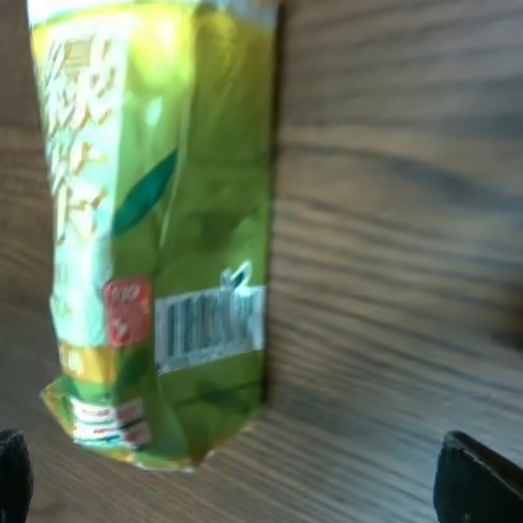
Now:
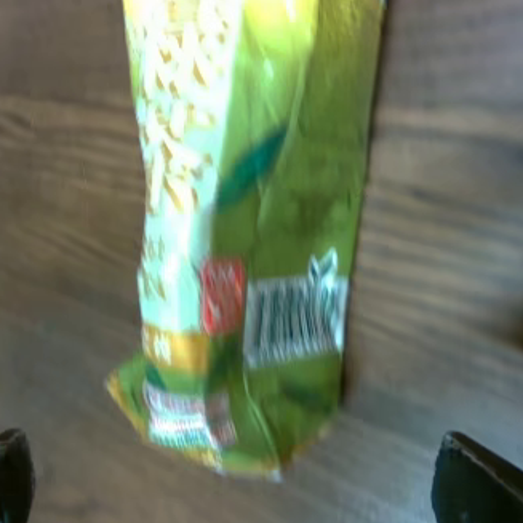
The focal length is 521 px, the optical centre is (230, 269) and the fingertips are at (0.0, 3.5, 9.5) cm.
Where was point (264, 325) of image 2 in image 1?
[177, 335]
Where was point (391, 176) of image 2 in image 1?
[294, 191]
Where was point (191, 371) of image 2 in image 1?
[101, 382]
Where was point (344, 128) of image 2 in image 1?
[239, 152]
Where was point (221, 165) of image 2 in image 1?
[116, 196]
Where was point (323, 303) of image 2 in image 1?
[239, 310]
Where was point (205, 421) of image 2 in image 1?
[119, 425]
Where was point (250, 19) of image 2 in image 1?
[135, 63]
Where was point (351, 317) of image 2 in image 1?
[269, 321]
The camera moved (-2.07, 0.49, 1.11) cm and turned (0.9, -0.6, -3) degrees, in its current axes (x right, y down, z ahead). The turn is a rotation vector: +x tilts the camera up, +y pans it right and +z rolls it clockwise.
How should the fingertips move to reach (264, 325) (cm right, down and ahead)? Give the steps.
In image 1: (177, 335)
Lens distortion: small
With the camera's turn undone = (177, 335) rotated by (-0.9, 0.6, 3) degrees = (179, 341)
Parallax in x = 179 - 264 = -85 px
Pixels from centre = 179 - 230 = -51 px
Depth = (focal length · move right - pixels from centre · move ahead) / parallax = (521 · (-2.07) - (-51) · 1.11) / (-85) = (-1078.47 - (-56.61)) / (-85) = -1021.86 / (-85) = 12.0 cm
Right of the camera = (x - centre x) · depth / focal length = (264 - 230) · 12.0 / 521 = 0.8 cm
Down from the camera = (y - centre y) · depth / focal length = (325 - 269) · 12.0 / 521 = 1.3 cm
Offset = (right, down, depth) - fingertips = (0.8, 1.3, 12.0) - (0.0, 3.5, 9.5) = (0.8, -2.2, 2.5) cm
Would closing now pinch that exact spot? no
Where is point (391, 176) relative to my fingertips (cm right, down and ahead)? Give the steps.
In image 1: (294, 191)
Lens distortion: small
With the camera's turn undone = (294, 191) rotated by (-0.9, 0.6, 3) degrees = (303, 203)
Parallax in x = 303 - 391 = -88 px
Pixels from centre = 303 - 230 = 73 px
Depth = (focal length · move right - pixels from centre · move ahead) / parallax = (521 · (-2.07) - 73 · 1.11) / (-88) = (-1078.47 - 81.03) / (-88) = -1159.5 / (-88) = 13.2 cm
Right of the camera = (x - centre x) · depth / focal length = (391 - 230) · 13.2 / 521 = 4.1 cm
Down from the camera = (y - centre y) · depth / focal length = (176 - 269) · 13.2 / 521 = -2.4 cm
Offset = (right, down, depth) - fingertips = (4.1, -2.4, 13.2) - (0.0, 3.5, 9.5) = (4.1, -5.9, 3.7) cm
Would closing now pinch that exact spot? no
